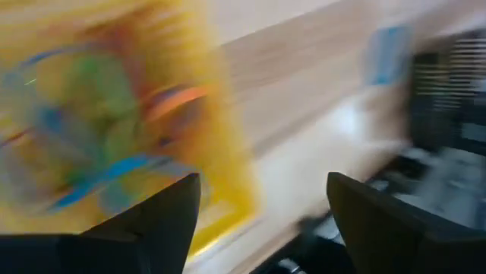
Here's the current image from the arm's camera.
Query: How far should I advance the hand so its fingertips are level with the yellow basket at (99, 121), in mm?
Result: 44 mm
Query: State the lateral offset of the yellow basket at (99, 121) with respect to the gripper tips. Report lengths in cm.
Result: left 9.7 cm
